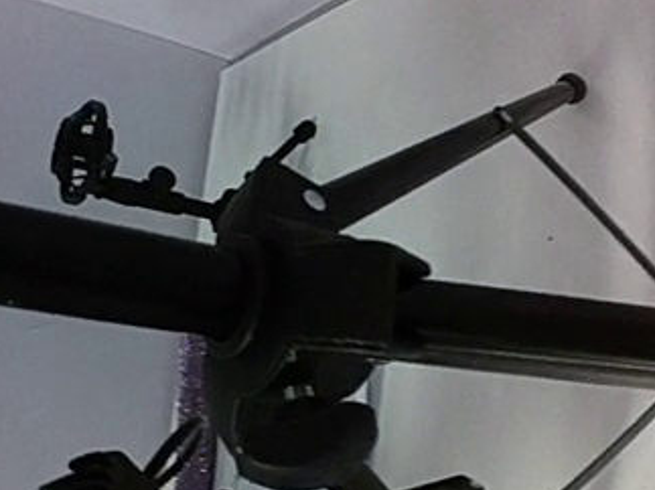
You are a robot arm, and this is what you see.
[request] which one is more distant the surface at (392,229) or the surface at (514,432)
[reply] The surface at (392,229)
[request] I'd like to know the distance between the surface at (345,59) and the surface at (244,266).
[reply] ~52.4 cm
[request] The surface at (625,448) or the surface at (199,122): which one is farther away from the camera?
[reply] The surface at (199,122)
